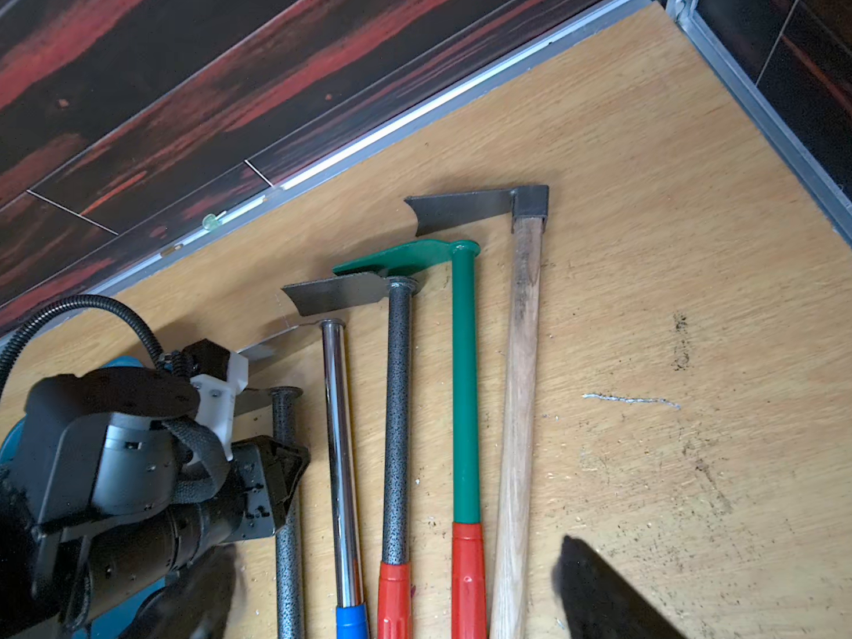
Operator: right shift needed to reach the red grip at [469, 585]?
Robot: yes
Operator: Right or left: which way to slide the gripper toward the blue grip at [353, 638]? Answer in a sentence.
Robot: Horizontally, the blue grip at [353, 638] is offset from the gripper to the left.
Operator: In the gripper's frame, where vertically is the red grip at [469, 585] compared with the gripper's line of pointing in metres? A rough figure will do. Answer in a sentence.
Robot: In the eye-in-hand camera, the up/down gap between the gripper's aim and the red grip at [469, 585] is 0.19 meters down.
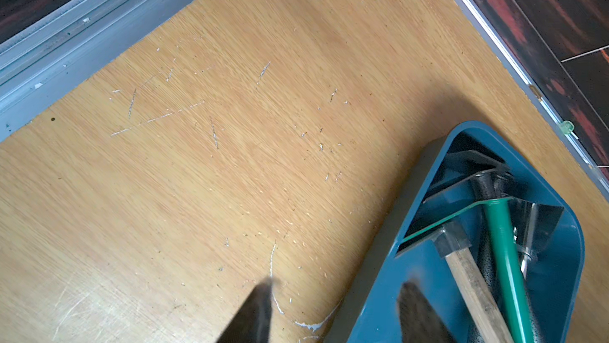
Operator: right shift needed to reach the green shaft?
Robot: yes
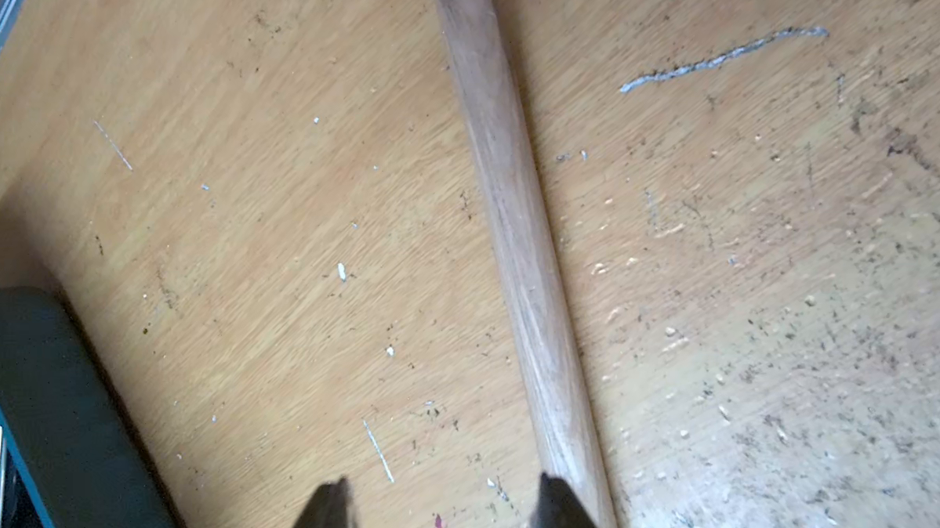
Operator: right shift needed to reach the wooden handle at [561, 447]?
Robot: yes
